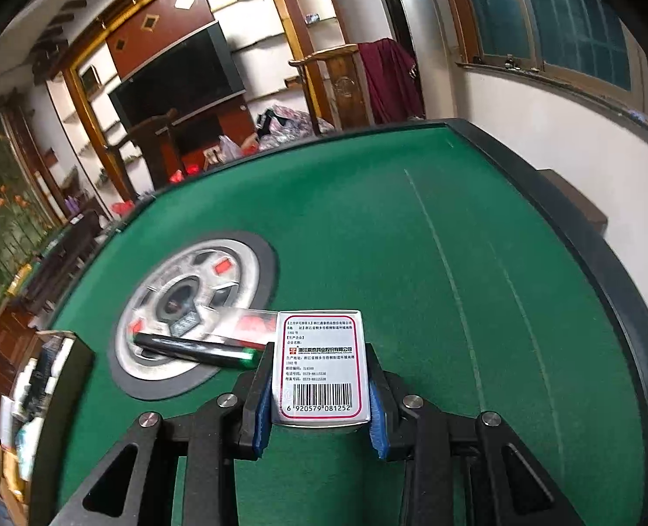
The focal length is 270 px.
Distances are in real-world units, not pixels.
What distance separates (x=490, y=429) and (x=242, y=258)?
0.272 metres

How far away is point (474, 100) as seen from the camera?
1318 millimetres

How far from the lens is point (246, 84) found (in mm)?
1733

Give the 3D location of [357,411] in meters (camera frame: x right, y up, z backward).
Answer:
(0.012, -0.052, -0.083)

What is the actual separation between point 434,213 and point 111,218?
10.748ft

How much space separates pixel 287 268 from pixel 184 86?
2.228 m

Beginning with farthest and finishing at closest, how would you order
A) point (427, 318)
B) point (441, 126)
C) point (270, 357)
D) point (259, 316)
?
1. point (441, 126)
2. point (259, 316)
3. point (427, 318)
4. point (270, 357)

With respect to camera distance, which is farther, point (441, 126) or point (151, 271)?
point (441, 126)

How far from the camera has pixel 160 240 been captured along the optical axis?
39.6 cm

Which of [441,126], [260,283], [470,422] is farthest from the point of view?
[441,126]

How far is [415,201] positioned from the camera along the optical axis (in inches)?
11.21

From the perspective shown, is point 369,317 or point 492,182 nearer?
point 369,317

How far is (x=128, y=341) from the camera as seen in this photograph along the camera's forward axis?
231mm

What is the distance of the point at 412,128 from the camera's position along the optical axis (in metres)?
0.483

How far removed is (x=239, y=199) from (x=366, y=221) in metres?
0.235

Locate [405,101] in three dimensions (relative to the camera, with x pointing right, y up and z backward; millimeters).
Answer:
(330, 657, -904)

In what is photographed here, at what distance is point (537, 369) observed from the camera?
0.395 ft

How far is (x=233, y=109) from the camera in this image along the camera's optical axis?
1.849m

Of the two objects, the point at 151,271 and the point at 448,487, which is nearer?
the point at 448,487

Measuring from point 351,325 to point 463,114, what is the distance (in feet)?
6.608

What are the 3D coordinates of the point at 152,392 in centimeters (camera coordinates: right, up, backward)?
(-15.0, -11.1, -17.7)

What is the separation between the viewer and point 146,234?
1.461ft

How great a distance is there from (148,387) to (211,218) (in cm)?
27.9
